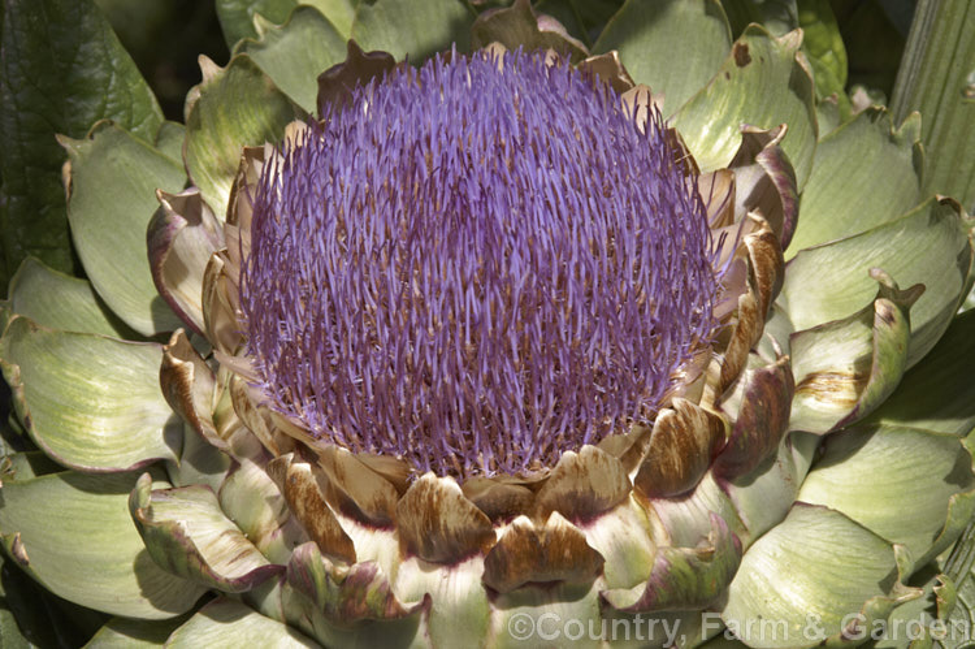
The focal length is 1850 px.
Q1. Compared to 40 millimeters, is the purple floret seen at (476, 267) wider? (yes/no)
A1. Yes

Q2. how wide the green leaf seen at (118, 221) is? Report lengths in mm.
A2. ~25 millimeters

